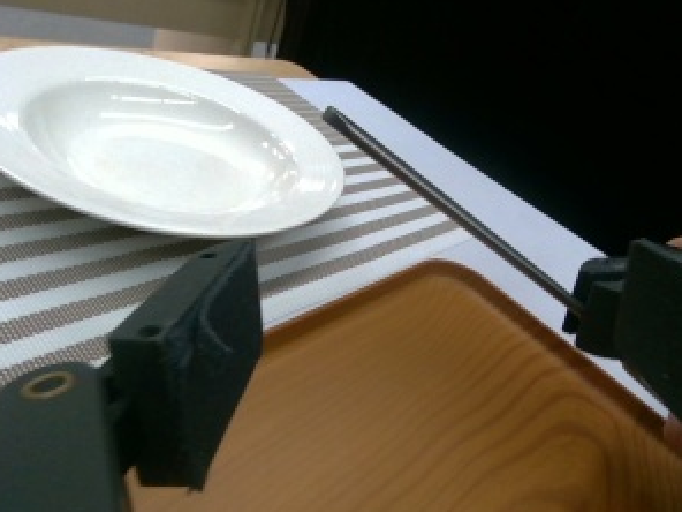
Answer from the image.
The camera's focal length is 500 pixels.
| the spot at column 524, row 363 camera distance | 29.2 cm. |
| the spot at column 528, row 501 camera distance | 21.4 cm. |
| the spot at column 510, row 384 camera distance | 27.3 cm. |
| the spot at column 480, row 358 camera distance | 28.2 cm. |
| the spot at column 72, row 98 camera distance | 32.7 cm. |
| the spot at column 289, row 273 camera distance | 29.6 cm. |
